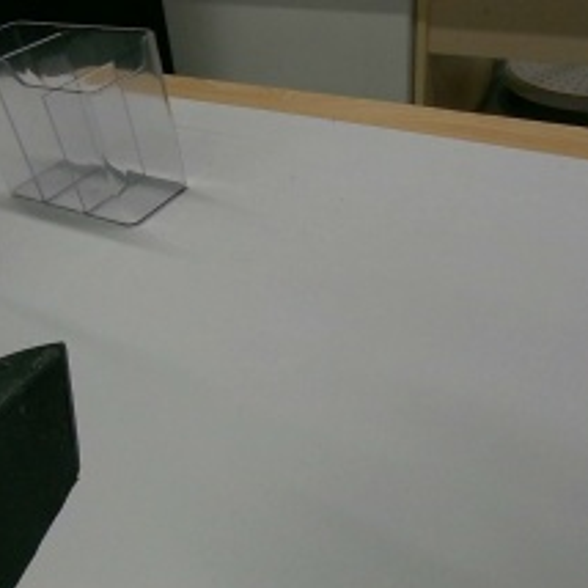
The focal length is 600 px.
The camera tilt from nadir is 52°.
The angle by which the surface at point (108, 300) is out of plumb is 90°.
